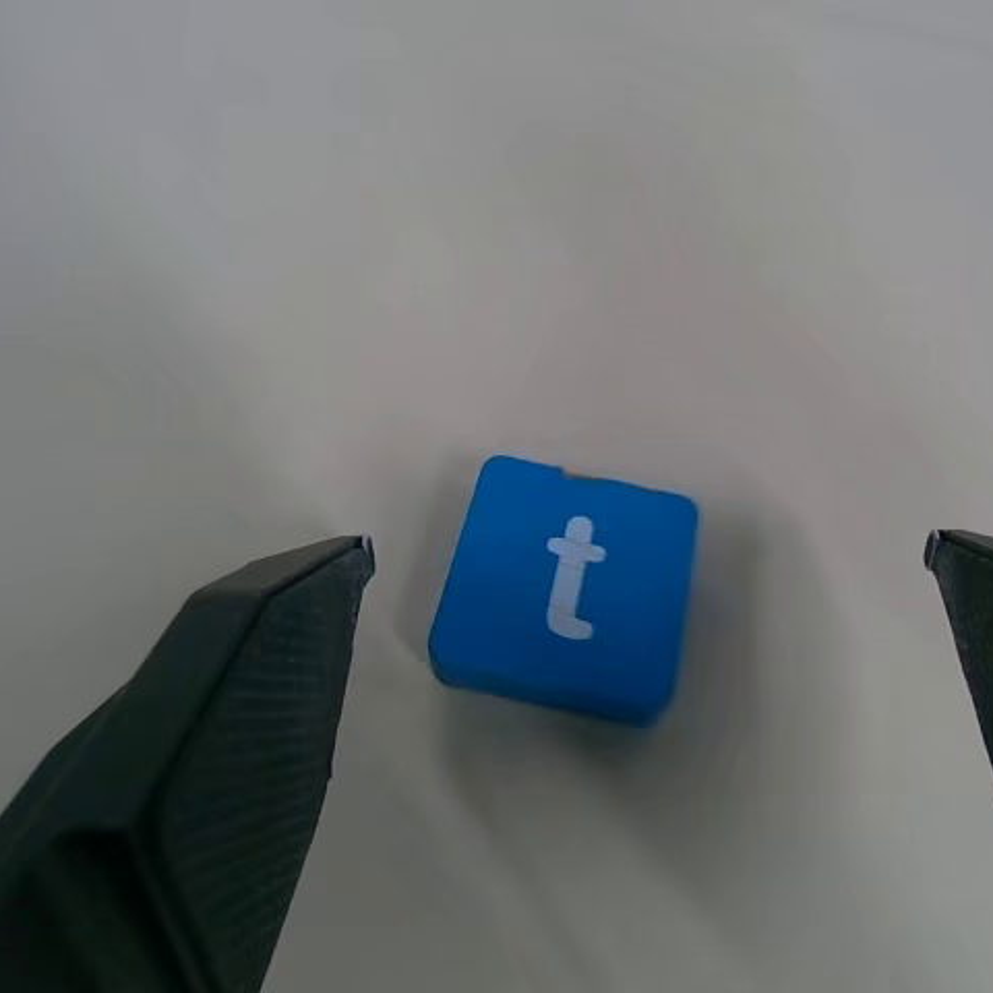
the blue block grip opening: 3cm
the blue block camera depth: 11cm
